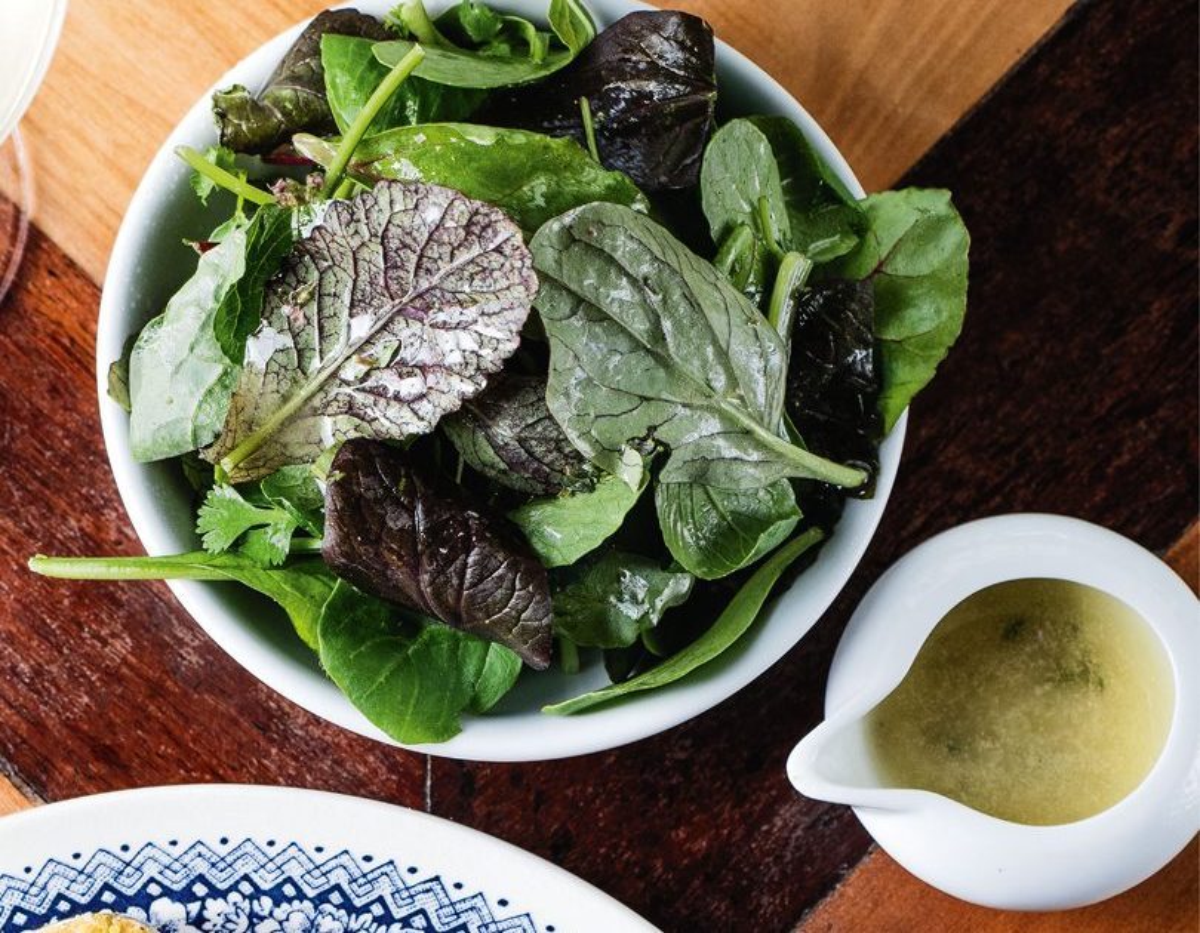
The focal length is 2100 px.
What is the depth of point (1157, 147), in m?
0.49
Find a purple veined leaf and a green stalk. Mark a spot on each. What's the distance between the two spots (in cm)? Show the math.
Purple veined leaf: at (377, 325), depth ≈ 40.0 cm
Green stalk: at (126, 567), depth ≈ 41.4 cm
Offset across the image ≈ 6.9 cm
Depth offset = 41.4 - 40.0 = 1.4 cm
Distance = sqrt(offset across the image^2 + depth offset^2) = sqrt(6.9^2 + 1.4^2) = 7.0 cm
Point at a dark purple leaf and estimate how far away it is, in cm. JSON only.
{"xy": [630, 97], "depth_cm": 41.2}
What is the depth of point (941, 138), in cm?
48.6
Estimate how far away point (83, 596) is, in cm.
48.8
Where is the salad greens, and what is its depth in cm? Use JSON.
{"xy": [489, 168], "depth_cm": 39.6}
